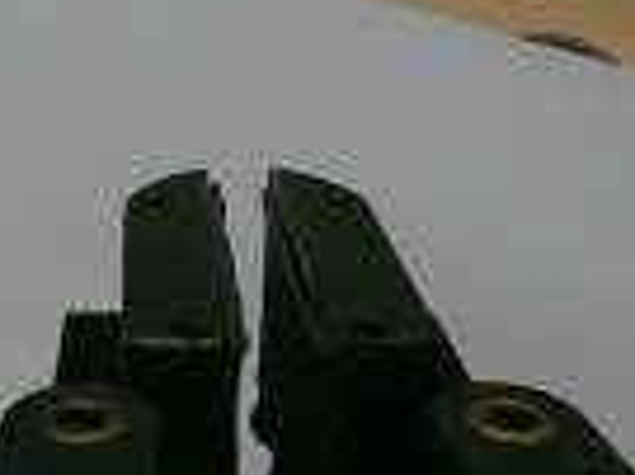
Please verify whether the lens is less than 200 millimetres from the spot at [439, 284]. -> No
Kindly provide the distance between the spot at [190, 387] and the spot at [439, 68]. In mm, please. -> 308
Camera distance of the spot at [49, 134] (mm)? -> 338
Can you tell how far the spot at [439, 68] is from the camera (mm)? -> 372
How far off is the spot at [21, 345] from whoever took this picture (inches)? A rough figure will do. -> 11
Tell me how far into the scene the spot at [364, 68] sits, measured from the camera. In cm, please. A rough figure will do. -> 37
